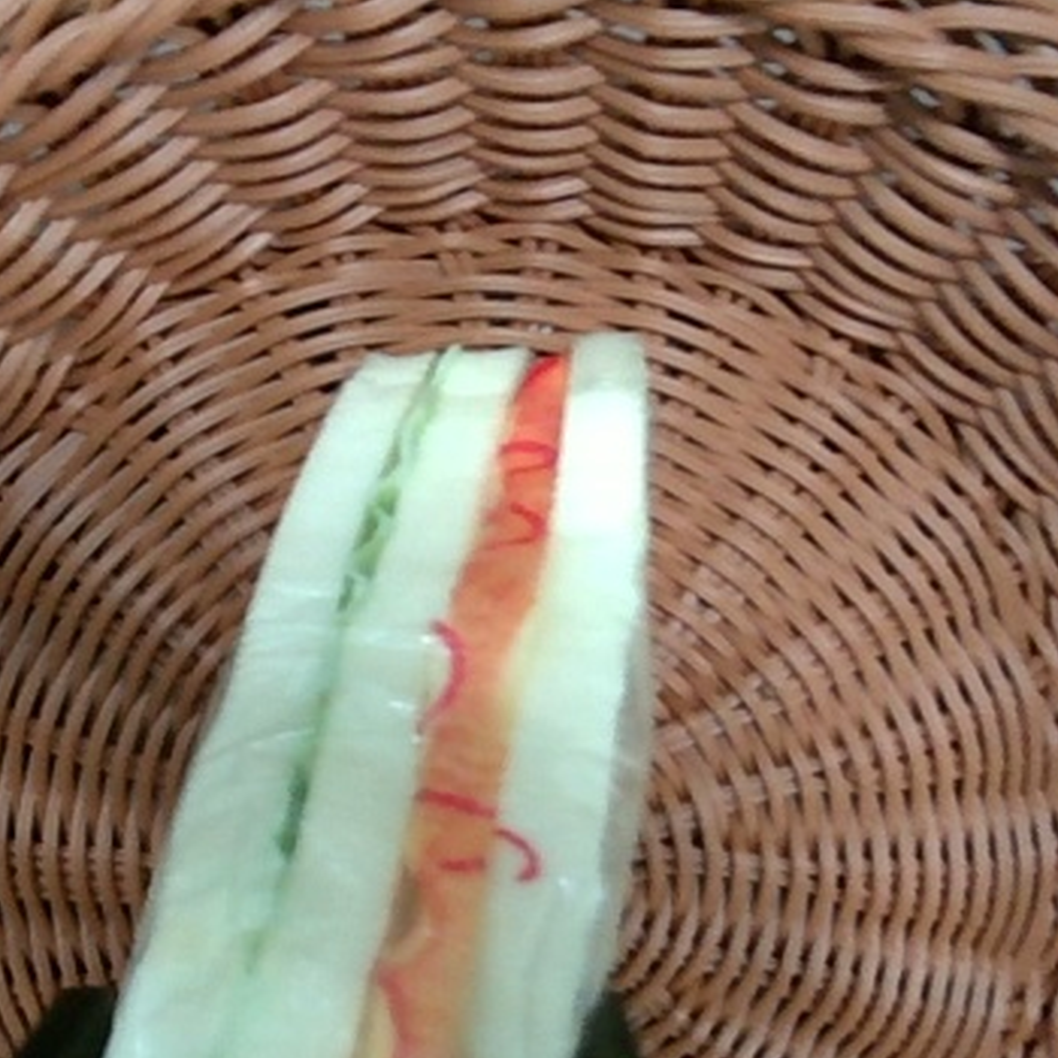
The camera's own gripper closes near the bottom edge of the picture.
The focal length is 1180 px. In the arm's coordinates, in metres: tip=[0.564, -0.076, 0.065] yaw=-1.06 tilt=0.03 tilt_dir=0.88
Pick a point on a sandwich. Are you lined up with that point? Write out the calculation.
Sandwich: pixel (382, 920)
Where the gripper would land: (347, 1038)
Error right in the image: about 0.006 m
Error up in the image: about 0.024 m
Image right, in the arm's axes = (cos(yaw), sin(yaw)) = (cos(-1.06), sin(-1.06)) = (0.489, -0.872)
Image up, in the arm's axes = (-sin(yaw), cos(yaw)) = (0.872, 0.489)
Move = error right * image right + error up * image up = 0.006 * (0.489, -0.872) + 0.024 * (0.872, 0.489) = (0.024, 0.007) m
New position = tip + move = (0.564, -0.076) + (0.024, 0.007) = (0.588, -0.069) m
Distance to move = sqrt(0.024^2 + 0.007^2) = 0.025 m
Lined up (within 0.02 m)? 0.025 >= 0.02, so no
